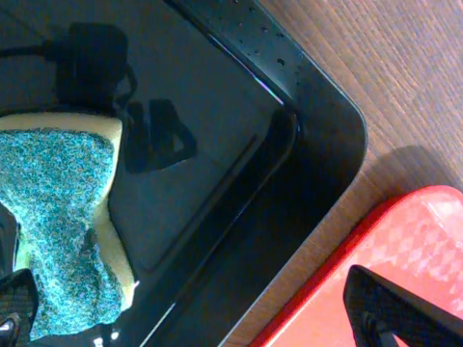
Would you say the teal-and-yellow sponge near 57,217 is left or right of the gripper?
Left
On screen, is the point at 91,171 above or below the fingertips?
Above
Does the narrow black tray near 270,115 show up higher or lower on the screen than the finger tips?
Higher
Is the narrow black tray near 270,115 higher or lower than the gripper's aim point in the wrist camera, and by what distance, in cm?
2.8 cm up
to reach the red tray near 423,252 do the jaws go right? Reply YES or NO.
YES
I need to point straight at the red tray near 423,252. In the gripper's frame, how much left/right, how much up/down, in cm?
18.2 cm right, then 8.9 cm down
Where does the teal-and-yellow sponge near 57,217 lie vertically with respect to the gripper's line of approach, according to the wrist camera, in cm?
0.7 cm up
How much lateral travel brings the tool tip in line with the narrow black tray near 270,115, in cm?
4.1 cm right
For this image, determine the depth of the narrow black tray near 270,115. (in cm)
16.1 cm
